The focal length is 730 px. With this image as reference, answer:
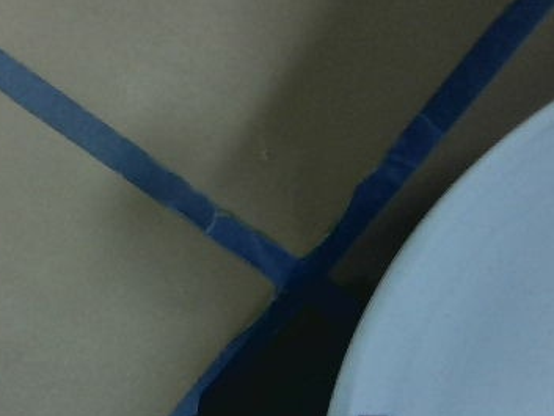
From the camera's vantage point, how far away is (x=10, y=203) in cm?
18.9

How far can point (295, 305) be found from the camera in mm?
202

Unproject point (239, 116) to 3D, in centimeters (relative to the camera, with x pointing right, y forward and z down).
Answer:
(-1.0, 18.8, -2.4)

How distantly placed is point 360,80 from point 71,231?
0.086 meters

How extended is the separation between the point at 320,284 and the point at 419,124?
5.1cm

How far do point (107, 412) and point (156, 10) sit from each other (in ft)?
0.372

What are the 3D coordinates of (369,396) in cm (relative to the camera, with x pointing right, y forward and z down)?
(2.4, 19.4, 5.0)

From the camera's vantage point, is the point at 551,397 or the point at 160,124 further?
the point at 551,397

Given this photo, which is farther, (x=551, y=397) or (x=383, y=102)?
(x=551, y=397)

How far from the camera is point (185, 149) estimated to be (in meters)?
0.190

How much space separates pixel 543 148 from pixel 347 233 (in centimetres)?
5.5

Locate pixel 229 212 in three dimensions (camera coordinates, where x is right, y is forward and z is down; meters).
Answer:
(-0.013, 0.194, 0.001)

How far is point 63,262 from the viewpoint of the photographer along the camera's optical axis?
0.637ft

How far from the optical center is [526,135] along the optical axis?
0.618 ft

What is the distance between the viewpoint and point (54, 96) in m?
0.184

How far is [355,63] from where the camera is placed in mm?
185

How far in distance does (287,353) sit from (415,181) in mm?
59

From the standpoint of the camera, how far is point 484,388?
0.209 m

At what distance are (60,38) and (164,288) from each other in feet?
0.234

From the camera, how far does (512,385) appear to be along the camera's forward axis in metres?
0.210
